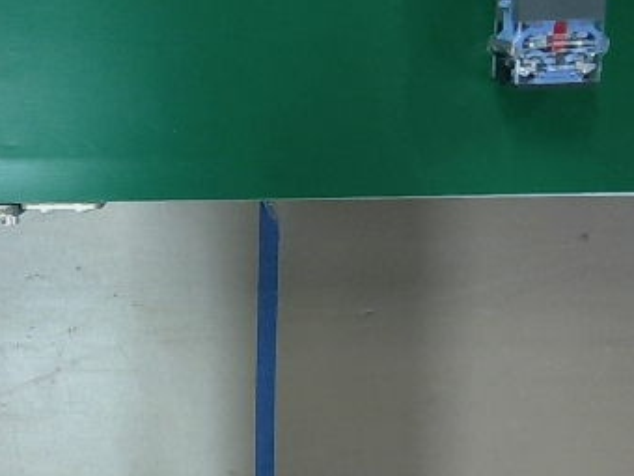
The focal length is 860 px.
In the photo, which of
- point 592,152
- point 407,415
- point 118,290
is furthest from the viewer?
point 407,415

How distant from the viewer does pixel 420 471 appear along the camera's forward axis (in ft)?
1.54

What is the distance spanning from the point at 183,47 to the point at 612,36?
0.17m

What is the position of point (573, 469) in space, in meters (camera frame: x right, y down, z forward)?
(0.137, 0.125, 0.478)

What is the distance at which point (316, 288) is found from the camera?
0.44 metres

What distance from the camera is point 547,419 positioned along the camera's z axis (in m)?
0.47

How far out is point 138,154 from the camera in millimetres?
352

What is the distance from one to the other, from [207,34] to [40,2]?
0.07 metres

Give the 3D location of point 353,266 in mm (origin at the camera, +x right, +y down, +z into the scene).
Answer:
(18, 14, 444)

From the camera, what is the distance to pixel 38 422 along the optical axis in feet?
1.45

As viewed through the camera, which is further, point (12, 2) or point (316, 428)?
point (316, 428)

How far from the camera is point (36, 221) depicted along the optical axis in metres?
0.42

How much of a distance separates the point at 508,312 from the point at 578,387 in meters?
0.06

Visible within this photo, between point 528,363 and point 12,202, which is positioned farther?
point 528,363

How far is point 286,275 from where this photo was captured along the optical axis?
44.1 centimetres

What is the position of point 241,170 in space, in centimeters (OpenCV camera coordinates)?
(-3.1, -2.8, 35.8)

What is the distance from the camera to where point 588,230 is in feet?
1.49

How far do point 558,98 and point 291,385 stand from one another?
0.638 ft

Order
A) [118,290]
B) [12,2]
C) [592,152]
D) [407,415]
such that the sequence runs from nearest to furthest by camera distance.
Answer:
[12,2] → [592,152] → [118,290] → [407,415]

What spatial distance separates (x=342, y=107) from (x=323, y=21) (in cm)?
3.5

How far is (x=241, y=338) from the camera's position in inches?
17.50

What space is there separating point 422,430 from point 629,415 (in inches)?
4.36

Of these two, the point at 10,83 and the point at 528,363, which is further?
the point at 528,363
